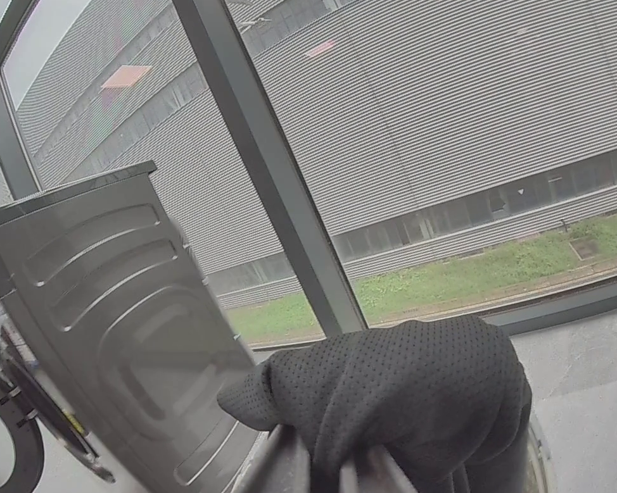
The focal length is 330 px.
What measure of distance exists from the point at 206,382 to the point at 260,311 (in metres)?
0.625

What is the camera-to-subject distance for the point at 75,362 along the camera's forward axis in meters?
0.443

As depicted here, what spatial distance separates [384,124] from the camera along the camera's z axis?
0.858m

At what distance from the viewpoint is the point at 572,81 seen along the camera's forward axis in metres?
0.635

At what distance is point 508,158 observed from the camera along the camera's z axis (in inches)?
30.61

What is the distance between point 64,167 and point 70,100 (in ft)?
1.152

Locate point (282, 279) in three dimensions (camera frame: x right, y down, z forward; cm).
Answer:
(-9.2, 11.7, 116.6)

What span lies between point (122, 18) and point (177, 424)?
1303 mm

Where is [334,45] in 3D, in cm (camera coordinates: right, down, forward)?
(7.0, -55.1, 80.9)

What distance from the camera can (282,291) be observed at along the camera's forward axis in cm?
119.2

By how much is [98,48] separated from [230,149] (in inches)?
29.14

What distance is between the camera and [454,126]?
79.5 cm

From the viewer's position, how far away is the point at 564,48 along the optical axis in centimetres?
60.9

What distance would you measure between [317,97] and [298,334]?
860 mm

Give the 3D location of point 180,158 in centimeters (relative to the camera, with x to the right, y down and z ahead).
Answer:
(-45.9, -31.3, 110.8)

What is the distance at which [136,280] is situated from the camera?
588 mm

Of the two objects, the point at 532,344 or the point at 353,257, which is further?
the point at 353,257

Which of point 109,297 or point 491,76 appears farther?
point 491,76

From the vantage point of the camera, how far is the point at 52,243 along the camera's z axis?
0.458m

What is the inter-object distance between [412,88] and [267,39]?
44.3 centimetres

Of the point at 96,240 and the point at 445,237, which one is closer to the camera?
the point at 96,240

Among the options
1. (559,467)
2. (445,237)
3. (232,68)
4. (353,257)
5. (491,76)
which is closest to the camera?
(559,467)

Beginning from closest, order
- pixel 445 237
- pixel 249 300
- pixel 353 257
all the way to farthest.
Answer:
pixel 445 237, pixel 353 257, pixel 249 300
